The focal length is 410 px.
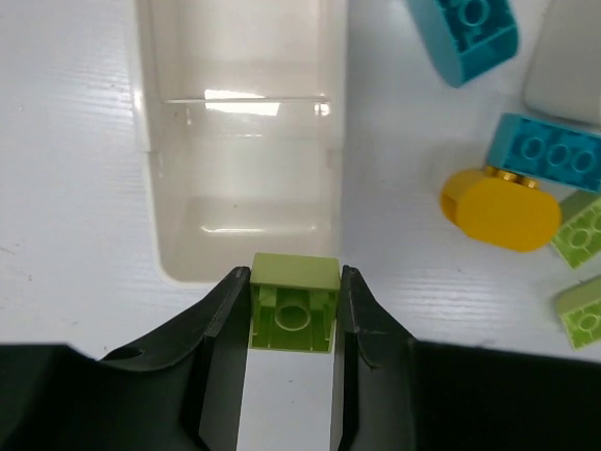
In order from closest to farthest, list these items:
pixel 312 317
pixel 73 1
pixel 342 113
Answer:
pixel 312 317 < pixel 342 113 < pixel 73 1

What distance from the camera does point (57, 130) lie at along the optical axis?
255 millimetres

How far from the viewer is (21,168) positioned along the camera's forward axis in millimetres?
262

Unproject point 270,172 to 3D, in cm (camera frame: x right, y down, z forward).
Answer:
(-1.9, -3.3, 25.9)

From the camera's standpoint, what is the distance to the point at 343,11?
0.595 ft

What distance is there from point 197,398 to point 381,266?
0.22 m

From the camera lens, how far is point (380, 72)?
244mm

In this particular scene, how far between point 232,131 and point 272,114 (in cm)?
2.7

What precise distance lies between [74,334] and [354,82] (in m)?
0.27

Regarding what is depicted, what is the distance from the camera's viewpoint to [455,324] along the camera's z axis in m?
0.29

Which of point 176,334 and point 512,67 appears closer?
point 176,334

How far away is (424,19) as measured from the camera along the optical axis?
218 millimetres

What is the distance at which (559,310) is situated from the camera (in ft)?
0.89

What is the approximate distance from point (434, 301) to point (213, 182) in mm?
173

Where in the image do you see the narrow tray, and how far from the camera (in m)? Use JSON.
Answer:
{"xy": [241, 227], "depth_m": 0.271}

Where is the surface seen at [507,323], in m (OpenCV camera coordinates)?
(0.150, 0.071, 0.293)

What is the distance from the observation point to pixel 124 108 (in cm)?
25.1

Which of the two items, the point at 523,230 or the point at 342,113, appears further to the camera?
the point at 523,230
